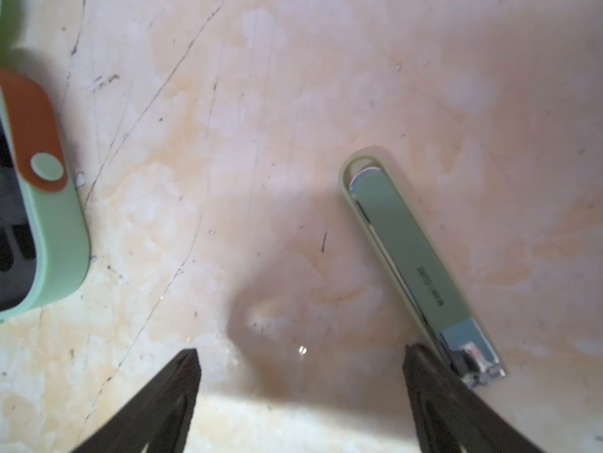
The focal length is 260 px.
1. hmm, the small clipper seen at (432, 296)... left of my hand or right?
right
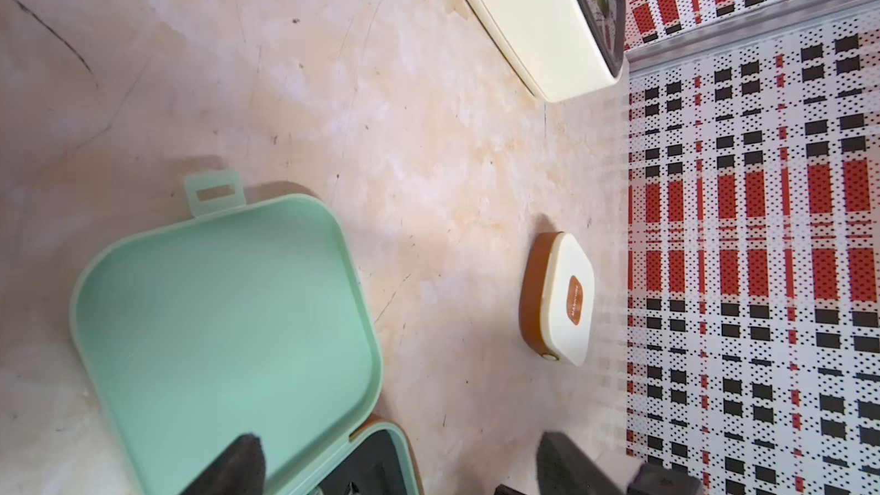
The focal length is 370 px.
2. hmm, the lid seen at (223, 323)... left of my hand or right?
left
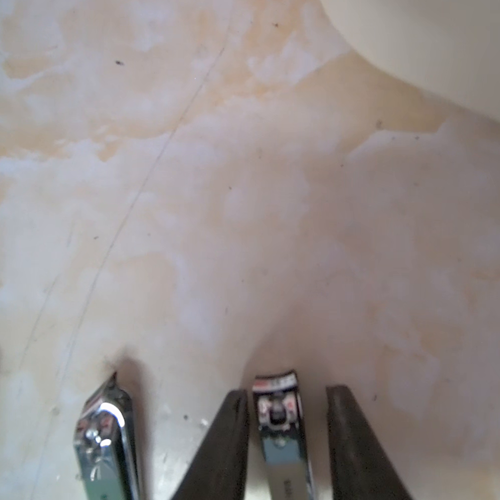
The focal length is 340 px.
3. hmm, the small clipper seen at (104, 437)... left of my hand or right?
left
